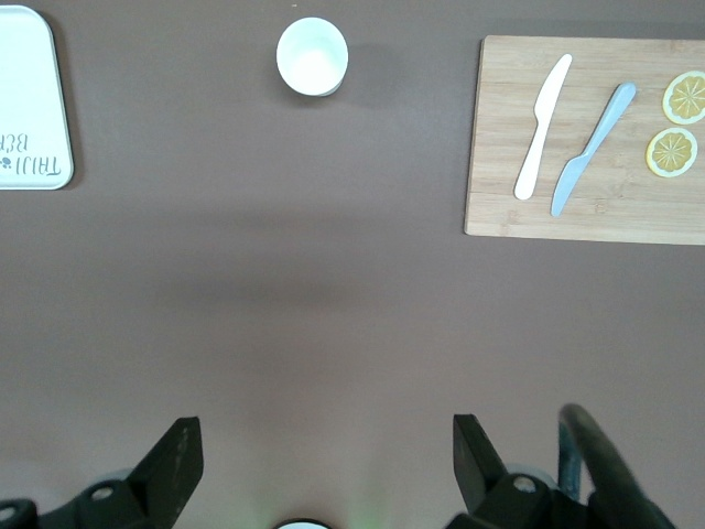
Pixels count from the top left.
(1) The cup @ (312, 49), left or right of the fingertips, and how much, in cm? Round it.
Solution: Left by 3 cm.
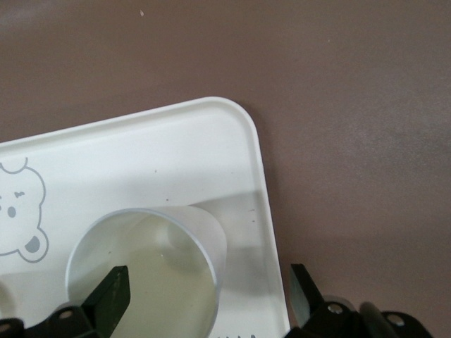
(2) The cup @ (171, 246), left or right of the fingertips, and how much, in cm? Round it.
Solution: Left by 3 cm.
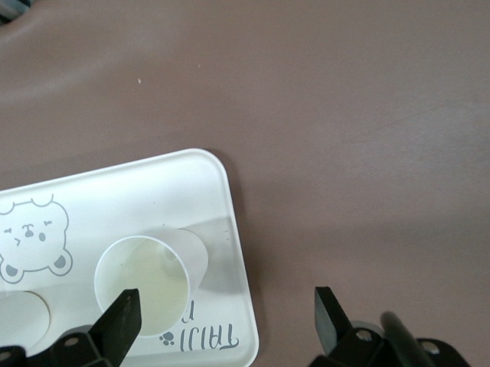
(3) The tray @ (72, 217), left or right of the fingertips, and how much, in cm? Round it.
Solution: Left by 18 cm.
